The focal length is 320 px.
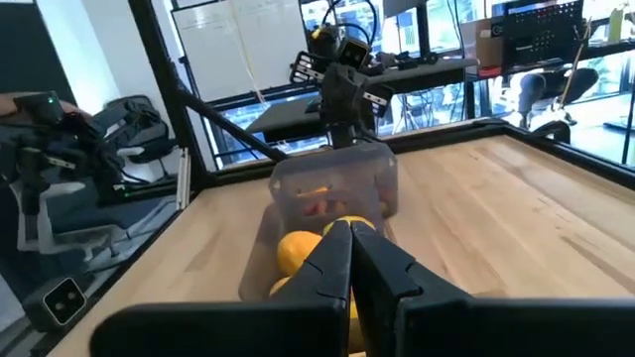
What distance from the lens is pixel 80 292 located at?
39.9cm

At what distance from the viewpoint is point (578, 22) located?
209.6cm

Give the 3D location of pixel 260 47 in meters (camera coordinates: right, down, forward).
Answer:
(-0.602, -1.256, 3.050)

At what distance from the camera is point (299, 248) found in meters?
0.352

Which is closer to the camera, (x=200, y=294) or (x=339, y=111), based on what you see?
(x=200, y=294)

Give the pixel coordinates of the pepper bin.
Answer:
(337, 183)

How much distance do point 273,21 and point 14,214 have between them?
7.912ft

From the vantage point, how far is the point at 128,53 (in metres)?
3.238

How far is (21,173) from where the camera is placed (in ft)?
1.985

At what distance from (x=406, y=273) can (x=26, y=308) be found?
1.551ft

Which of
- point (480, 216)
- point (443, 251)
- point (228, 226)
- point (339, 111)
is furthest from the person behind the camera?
point (339, 111)

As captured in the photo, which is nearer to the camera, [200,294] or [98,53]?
[200,294]

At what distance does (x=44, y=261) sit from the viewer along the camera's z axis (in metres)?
1.779

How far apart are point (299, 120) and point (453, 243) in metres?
0.748

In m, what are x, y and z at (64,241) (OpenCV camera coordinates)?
(-1.329, 0.318, 1.638)

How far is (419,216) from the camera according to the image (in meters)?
0.470

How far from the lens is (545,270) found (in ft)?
1.061

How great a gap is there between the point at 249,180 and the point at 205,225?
0.209m
